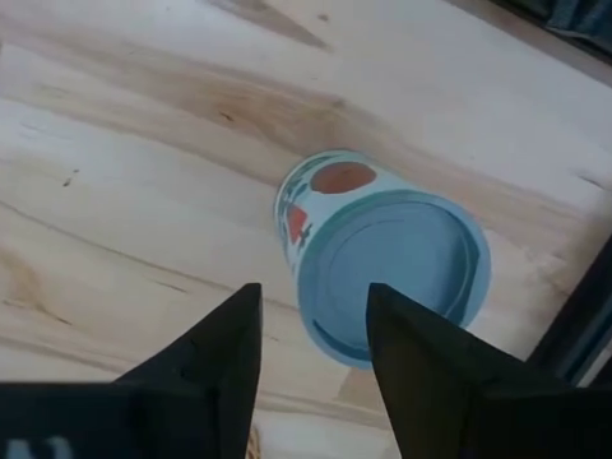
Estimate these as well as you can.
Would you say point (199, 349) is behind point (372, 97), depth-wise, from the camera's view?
No
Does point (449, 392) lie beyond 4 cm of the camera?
Yes
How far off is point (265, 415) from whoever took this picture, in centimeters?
Maybe 24.8 cm.
